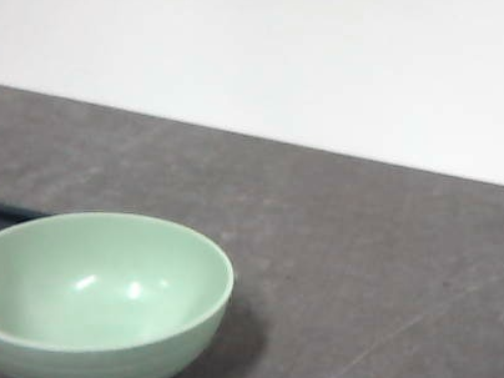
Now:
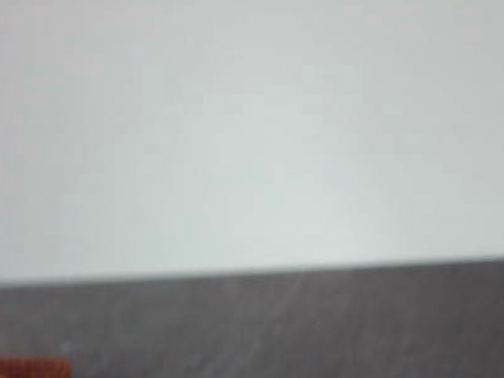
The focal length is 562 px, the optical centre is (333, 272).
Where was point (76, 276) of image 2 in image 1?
out of view
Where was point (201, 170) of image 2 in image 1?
out of view
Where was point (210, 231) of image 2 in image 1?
[65, 44]
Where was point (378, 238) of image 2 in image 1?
[259, 106]
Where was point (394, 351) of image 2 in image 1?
[253, 207]
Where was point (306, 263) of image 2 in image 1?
[172, 114]
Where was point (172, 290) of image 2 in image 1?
[3, 99]
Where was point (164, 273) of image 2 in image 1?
out of view
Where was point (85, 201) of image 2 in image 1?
out of view
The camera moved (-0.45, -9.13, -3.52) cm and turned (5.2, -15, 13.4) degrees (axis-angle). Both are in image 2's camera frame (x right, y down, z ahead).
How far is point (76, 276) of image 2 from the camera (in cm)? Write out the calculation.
Same point in image 1: out of view, so can't triangulate
Depth by eye ~ 90.4 cm
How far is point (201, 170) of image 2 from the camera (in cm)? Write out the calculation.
Same point in image 1: out of view, so can't triangulate
Depth by eye ~ 77.1 cm
